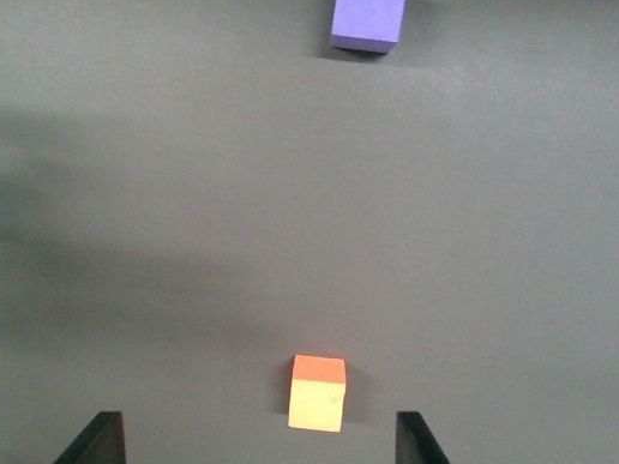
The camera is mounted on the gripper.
To put the orange block @ (317, 395) at the purple block @ (370, 12), which way in the frame must it move? Answer with up or down.
Answer: Up.
Is the width of the orange block @ (317, 395) under 10cm?
Answer: Yes.
